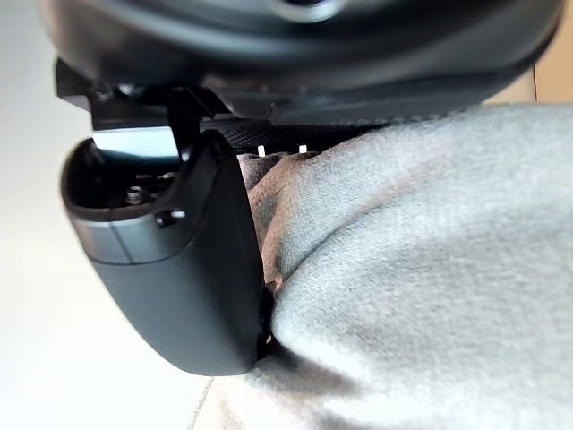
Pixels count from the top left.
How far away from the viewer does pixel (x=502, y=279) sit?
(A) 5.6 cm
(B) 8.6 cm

A

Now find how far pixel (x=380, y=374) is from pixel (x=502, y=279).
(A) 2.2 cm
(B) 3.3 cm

B

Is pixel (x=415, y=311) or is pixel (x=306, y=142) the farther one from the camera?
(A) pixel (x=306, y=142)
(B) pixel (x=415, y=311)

A

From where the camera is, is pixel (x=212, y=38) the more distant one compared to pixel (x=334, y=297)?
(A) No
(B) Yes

A

